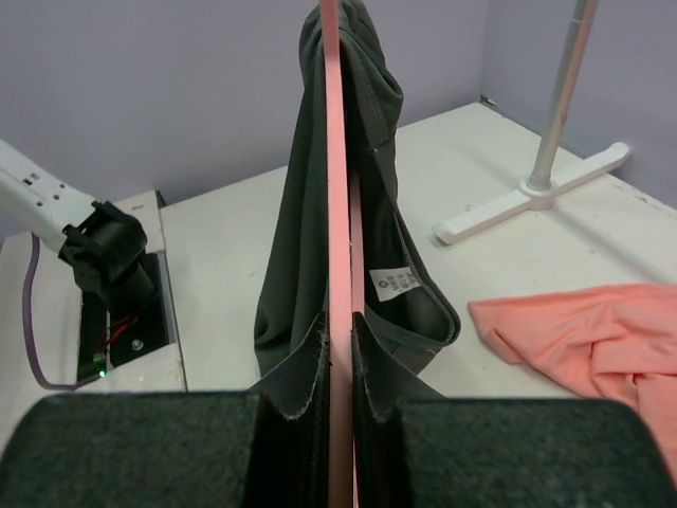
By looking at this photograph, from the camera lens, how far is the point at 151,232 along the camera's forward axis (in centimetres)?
70.0

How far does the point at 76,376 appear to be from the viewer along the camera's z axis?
50.6cm

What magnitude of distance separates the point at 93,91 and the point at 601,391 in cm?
80.3

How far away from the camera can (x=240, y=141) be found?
80.0 centimetres

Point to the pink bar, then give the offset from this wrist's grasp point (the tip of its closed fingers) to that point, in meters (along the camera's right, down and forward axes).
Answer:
(336, 212), offset (-0.002, -0.033, -0.016)

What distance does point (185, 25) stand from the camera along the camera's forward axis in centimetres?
65.2

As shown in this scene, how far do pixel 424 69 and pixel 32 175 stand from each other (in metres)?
0.72

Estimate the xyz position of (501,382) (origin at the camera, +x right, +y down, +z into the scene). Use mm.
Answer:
(163, 128, 436)

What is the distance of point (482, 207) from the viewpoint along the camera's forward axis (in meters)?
0.62

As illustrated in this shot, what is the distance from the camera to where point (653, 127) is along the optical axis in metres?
0.62

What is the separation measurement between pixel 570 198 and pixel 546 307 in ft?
0.78

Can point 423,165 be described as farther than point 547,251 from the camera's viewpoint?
Yes

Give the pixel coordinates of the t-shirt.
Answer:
[296,243]

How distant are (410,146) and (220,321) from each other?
1.618 feet

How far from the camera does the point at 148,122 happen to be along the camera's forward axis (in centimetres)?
71.5

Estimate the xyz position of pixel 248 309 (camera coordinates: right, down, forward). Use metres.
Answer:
(-0.132, 0.065, 0.554)

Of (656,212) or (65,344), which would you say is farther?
(656,212)

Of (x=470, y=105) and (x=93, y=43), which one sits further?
(x=470, y=105)

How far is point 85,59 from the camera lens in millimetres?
626
